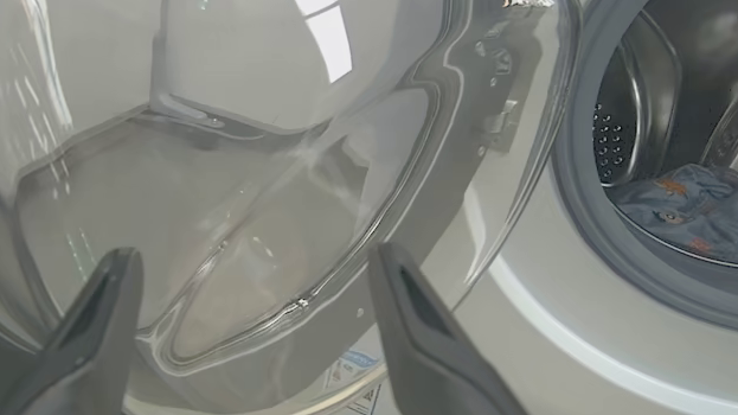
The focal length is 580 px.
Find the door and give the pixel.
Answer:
[198, 39]

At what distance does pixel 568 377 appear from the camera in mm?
487

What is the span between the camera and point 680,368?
479mm

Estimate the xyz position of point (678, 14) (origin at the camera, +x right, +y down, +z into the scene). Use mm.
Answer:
(286, -182, 594)

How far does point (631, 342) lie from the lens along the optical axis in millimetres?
472

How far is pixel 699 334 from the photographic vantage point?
464 millimetres

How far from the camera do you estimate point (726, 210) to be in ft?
1.751

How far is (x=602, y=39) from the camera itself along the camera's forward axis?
36.9 centimetres

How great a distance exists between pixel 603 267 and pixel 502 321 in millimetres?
80

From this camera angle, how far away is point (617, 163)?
2.227ft

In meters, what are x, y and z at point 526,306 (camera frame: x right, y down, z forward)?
(0.113, 0.071, 0.470)

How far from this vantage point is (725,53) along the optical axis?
0.601 m
